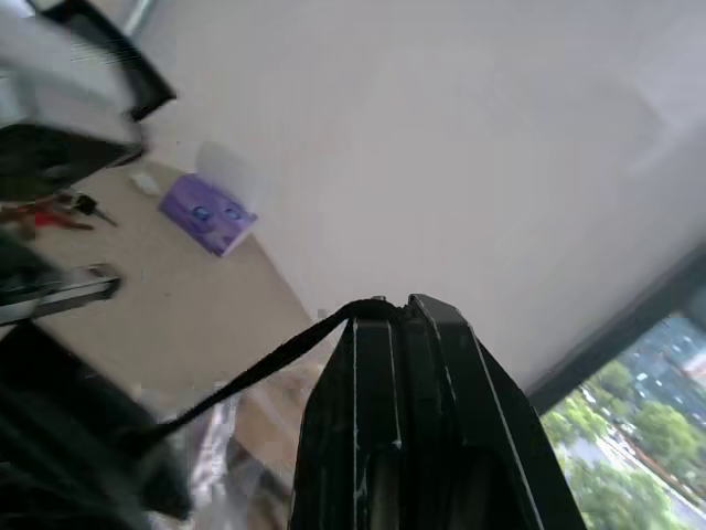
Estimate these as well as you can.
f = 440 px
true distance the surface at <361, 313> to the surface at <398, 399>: 0.02 metres
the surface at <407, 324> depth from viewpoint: 0.08 metres
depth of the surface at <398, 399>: 0.07 metres
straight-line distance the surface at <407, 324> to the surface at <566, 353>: 0.88 metres
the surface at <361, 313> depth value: 0.09 metres
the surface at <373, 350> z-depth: 0.07 metres
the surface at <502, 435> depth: 0.06 metres
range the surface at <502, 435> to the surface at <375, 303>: 0.04 metres
